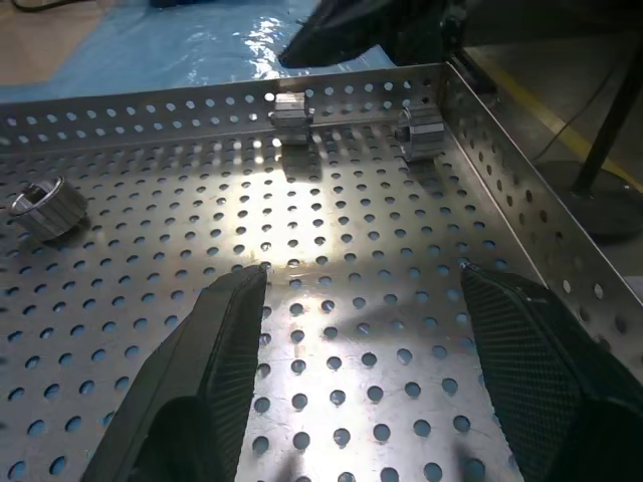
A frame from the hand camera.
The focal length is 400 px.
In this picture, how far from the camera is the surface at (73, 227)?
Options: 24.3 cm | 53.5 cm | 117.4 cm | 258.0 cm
24.3 cm

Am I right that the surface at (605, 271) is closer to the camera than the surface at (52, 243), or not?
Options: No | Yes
Yes

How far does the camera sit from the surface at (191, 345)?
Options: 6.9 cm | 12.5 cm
6.9 cm

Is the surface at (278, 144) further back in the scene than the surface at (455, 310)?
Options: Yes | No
Yes

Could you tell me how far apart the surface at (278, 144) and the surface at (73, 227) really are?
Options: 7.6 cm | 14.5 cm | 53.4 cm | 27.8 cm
14.5 cm

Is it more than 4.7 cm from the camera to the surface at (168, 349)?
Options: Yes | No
Yes

